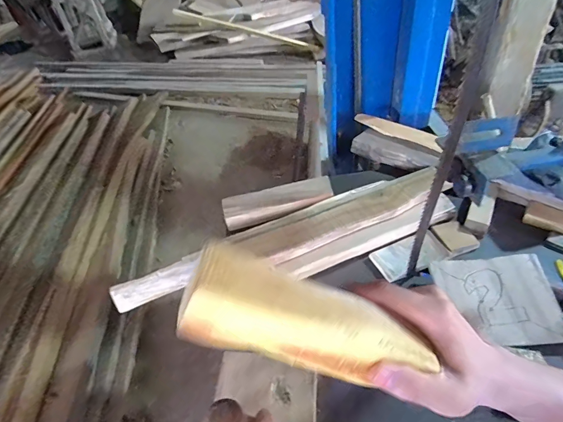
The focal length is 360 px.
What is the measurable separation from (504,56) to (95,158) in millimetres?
1713

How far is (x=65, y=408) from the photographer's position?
1.054 meters

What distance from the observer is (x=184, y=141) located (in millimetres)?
2336

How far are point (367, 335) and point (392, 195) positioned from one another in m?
0.535

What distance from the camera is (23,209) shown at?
1.307m

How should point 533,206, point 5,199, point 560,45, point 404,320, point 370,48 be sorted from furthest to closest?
point 560,45 → point 5,199 → point 370,48 → point 533,206 → point 404,320

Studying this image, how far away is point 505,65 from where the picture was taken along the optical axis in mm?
1184

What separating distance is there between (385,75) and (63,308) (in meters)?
1.247

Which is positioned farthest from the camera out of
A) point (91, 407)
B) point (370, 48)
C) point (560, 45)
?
point (560, 45)

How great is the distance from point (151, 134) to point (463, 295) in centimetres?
203.4

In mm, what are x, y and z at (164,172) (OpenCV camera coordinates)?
(-661, -219, 2094)

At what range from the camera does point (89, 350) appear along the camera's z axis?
1.175 m

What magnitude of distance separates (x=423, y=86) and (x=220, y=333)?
93.6cm

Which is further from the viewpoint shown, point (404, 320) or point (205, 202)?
point (205, 202)

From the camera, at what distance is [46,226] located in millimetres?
1345

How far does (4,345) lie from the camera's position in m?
1.068

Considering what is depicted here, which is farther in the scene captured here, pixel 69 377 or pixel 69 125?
pixel 69 125

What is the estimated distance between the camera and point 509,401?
27.1cm

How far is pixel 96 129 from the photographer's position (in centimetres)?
183.5

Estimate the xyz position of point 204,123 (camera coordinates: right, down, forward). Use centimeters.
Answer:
(-51.3, -59.3, 245.1)

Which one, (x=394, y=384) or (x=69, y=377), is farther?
(x=69, y=377)

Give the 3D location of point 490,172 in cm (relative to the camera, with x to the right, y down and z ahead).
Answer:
(28.2, -5.2, 46.4)

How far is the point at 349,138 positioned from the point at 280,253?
520 mm
